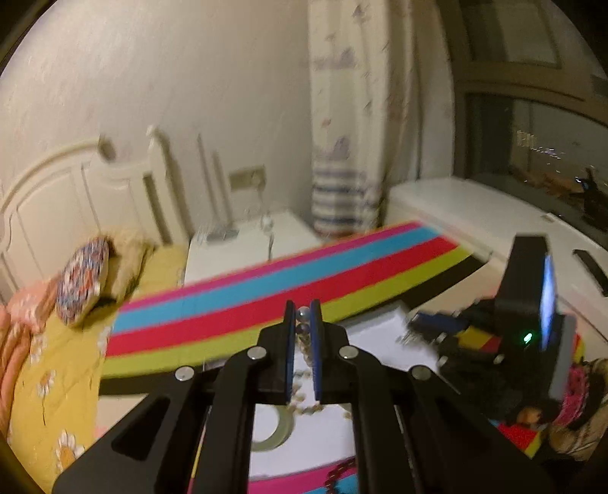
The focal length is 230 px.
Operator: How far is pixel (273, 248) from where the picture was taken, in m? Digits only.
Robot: 0.868
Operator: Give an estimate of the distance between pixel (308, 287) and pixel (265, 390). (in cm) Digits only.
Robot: 37.5
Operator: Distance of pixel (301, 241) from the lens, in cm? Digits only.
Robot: 90.0
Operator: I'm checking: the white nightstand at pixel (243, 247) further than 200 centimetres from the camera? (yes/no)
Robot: No
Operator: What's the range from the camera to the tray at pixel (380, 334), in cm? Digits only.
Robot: 31.7
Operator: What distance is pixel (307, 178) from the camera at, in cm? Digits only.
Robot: 117.3
